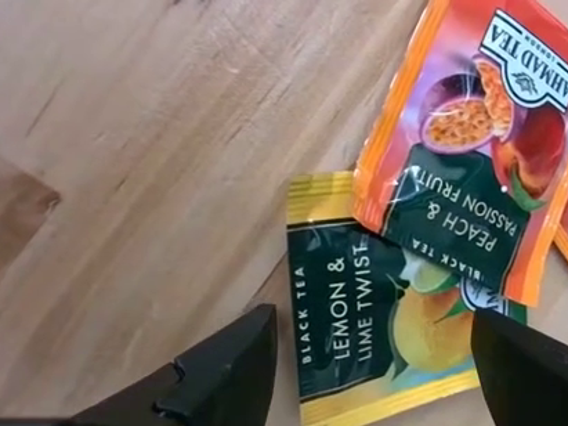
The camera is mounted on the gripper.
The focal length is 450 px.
In image terms, to be aligned with the gripper, the orange packet located at [503, 89] must travel to the left.
The orange packet located at [503, 89] is placed, relative to the green-yellow packet located at [384, 306], to the right in this shot.
Vertical direction of the green-yellow packet located at [384, 306] from the orange packet located at [503, 89] in the frame: down
